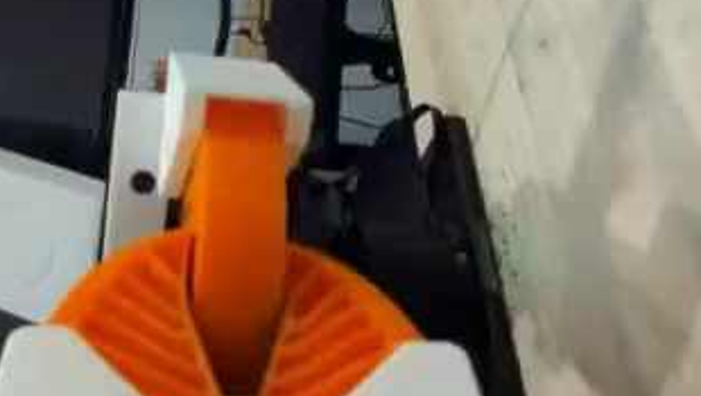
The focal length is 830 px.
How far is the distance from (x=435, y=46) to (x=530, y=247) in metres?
0.19

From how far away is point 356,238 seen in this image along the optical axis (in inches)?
16.92

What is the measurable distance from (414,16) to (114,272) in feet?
1.59

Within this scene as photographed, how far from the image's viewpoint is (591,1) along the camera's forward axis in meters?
0.38

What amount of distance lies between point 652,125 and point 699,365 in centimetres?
9.0

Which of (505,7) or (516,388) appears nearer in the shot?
(516,388)

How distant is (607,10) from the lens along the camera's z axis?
367 mm

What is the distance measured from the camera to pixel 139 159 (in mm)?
257

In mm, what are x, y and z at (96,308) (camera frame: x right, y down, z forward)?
(-43, 19, 135)

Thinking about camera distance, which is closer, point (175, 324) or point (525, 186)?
point (175, 324)

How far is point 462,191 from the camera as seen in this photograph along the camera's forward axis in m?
0.46

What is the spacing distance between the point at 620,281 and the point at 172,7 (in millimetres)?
2474

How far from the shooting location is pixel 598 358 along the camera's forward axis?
1.141ft

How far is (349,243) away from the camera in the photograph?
42.9 cm

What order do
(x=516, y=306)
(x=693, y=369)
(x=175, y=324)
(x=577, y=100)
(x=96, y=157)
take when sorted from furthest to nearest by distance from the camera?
(x=516, y=306)
(x=577, y=100)
(x=96, y=157)
(x=693, y=369)
(x=175, y=324)

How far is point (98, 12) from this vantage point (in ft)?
8.54

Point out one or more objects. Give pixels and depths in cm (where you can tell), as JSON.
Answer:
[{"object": "orange wedge", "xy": [236, 222], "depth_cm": 14.5}, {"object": "white holder", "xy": [220, 87]}]

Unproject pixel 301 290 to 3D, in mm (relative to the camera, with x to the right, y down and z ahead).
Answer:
(-9, 17, 149)
